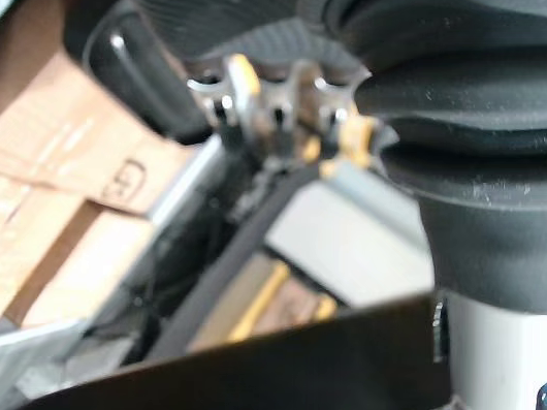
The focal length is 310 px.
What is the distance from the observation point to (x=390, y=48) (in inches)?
2.42

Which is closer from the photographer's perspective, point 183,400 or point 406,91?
point 406,91

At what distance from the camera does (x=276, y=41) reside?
93 millimetres

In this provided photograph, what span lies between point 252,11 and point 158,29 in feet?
0.090

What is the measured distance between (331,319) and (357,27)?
0.392ft

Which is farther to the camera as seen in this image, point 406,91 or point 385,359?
point 385,359

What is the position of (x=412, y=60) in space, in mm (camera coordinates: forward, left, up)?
(60, -27, 28)

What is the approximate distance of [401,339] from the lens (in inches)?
5.56

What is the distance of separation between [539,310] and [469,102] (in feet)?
0.154

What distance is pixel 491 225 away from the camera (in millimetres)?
60

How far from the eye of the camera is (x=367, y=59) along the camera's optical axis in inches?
2.66

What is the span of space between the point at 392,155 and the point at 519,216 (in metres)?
0.028

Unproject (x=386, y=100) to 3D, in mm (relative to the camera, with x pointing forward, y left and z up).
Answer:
(63, -23, 21)

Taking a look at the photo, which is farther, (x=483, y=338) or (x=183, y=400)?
(x=183, y=400)

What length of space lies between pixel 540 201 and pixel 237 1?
0.080m

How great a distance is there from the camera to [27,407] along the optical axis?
10.8 centimetres

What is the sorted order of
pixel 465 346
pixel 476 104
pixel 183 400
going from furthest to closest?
pixel 183 400
pixel 465 346
pixel 476 104

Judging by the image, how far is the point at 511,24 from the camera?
0.158ft

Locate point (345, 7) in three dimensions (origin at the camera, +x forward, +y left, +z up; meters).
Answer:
(0.064, -0.015, 0.040)

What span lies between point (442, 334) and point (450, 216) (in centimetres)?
5.3

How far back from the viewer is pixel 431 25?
0.178 feet

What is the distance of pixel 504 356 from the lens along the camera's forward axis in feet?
0.226

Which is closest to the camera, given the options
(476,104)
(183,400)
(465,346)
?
(476,104)
